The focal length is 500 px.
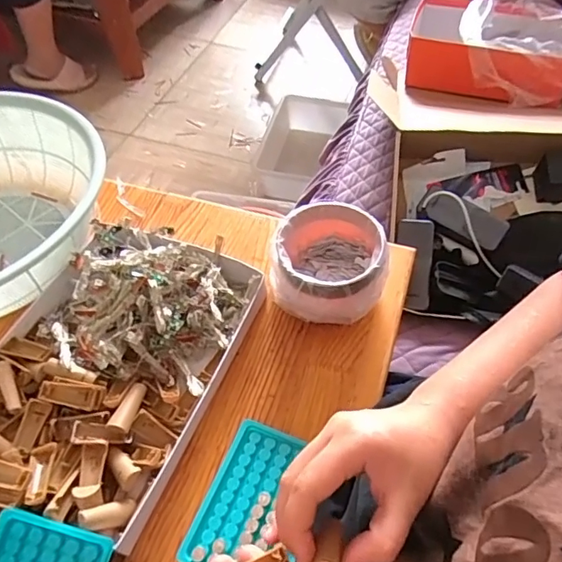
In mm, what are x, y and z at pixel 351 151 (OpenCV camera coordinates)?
(130, -237, 897)

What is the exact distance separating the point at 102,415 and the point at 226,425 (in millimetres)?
115

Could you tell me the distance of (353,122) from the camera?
95.7cm

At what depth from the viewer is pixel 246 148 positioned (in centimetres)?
158.3

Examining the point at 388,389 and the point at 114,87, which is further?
the point at 114,87

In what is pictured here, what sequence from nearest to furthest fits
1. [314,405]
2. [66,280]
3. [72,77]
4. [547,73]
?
[314,405] < [66,280] < [547,73] < [72,77]

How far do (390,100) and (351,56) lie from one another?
0.854 meters

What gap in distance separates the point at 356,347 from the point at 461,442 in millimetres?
253

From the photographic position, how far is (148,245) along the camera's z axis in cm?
60.2

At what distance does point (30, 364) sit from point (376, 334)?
1.158 feet

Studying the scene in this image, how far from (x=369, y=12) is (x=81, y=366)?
4.514 feet

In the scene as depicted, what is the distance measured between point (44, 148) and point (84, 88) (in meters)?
1.174

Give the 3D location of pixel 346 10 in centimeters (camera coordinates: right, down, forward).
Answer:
(20.5, -84.8, 152.2)

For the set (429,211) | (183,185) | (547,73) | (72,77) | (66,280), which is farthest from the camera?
(72,77)

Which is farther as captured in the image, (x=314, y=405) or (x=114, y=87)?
(x=114, y=87)

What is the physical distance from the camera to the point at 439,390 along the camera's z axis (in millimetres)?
343

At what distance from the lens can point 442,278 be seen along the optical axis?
0.716m

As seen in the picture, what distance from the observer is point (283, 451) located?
18.99 inches

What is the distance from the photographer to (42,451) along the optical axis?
46.9 centimetres

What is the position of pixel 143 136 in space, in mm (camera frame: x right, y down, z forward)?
(-437, -468, 1639)

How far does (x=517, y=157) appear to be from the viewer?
753 mm

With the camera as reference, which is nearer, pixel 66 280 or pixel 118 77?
pixel 66 280

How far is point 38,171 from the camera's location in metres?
0.719
